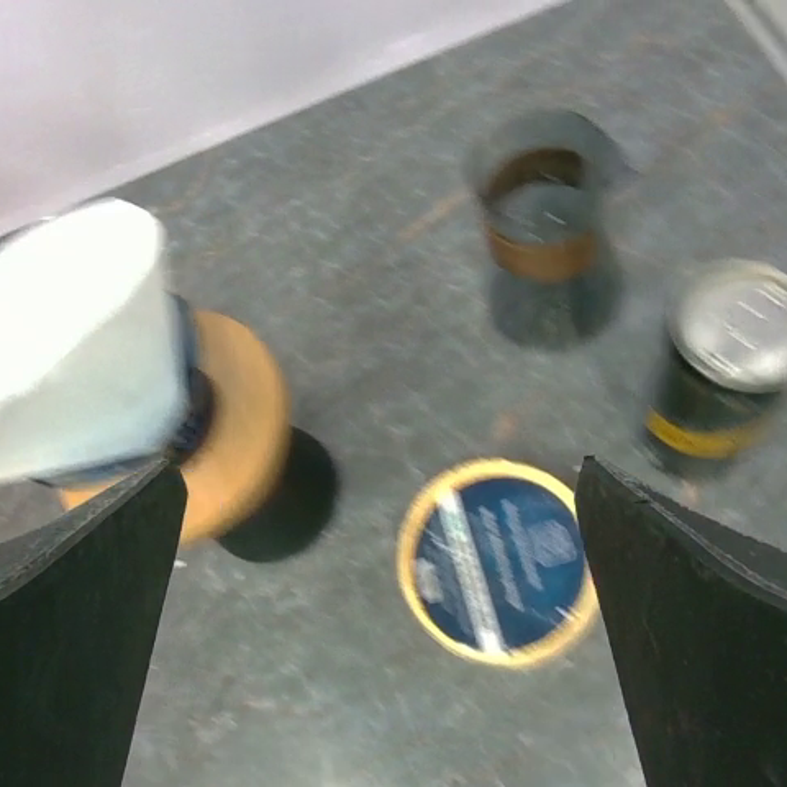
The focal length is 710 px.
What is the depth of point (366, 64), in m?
0.591
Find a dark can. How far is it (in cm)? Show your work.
Pixel: (745, 315)
Endpoints: (669, 332), (772, 407)
Size in the image = √((772 − 669)² + (407 − 332)²) = 127 px
Actual size ≈ 5.0 cm
Distance = focal length × actual size ÷ size in the image = 710 × 5.0 ÷ 127 = 28.0 cm
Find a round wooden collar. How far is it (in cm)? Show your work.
Pixel: (233, 468)
Endpoints: (228, 530), (245, 328)
Size in the image = √((245 − 228)² + (530 − 328)²) = 203 px
Actual size ≈ 9.7 cm
Distance = focal length × actual size ÷ size in the image = 710 × 9.7 ÷ 203 = 33.9 cm
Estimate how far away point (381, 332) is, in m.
0.493
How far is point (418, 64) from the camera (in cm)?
58.4
